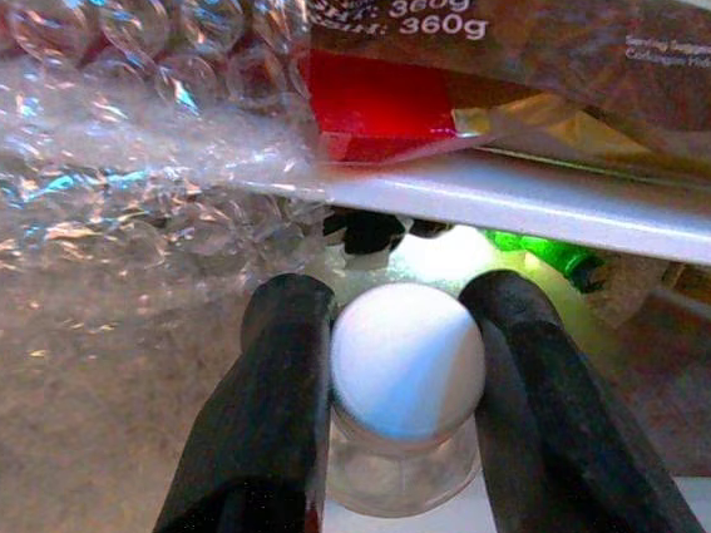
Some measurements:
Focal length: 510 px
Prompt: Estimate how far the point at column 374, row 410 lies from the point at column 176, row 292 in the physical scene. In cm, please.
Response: 5 centimetres.

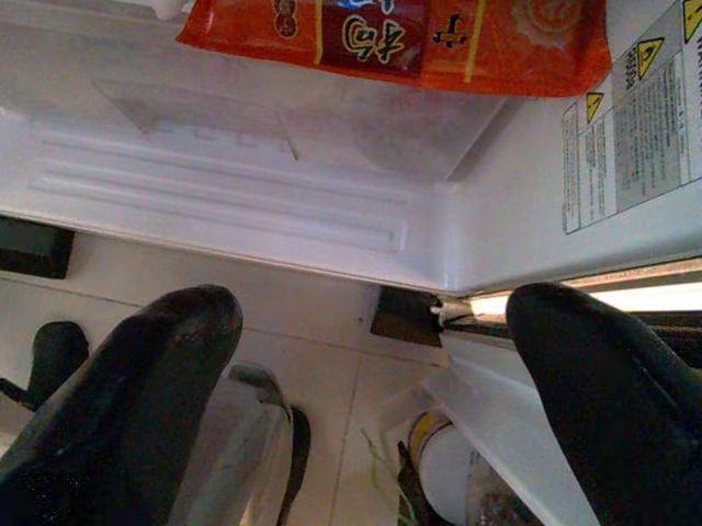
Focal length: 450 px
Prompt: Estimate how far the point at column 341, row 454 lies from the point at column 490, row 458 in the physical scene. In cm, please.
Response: 41 centimetres.

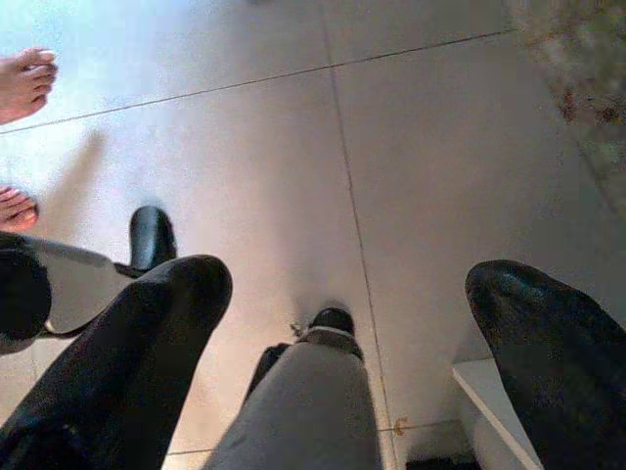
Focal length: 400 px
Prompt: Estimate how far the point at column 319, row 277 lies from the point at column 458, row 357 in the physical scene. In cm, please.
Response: 22 centimetres.

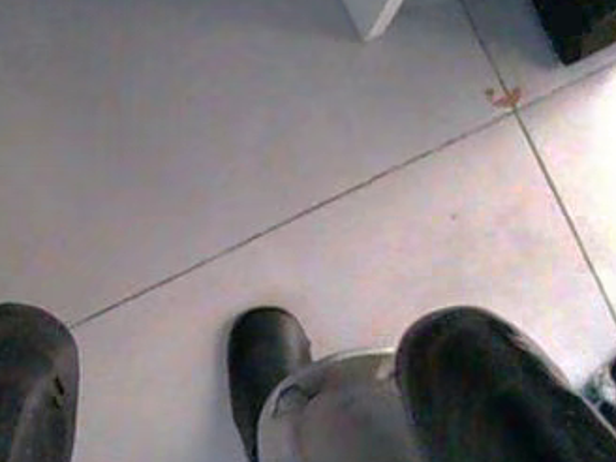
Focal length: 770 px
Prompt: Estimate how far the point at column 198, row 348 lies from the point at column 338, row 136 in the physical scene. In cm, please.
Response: 20 centimetres.

